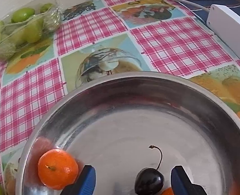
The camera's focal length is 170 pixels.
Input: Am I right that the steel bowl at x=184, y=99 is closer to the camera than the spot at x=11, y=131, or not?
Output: Yes
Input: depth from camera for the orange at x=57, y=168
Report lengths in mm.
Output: Around 139 mm
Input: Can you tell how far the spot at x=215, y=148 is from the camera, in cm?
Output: Around 15.0 cm
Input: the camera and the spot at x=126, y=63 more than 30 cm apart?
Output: No
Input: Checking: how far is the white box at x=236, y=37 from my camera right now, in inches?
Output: Around 8.3 in
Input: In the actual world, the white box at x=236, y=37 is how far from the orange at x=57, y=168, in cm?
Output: Around 29.2 cm
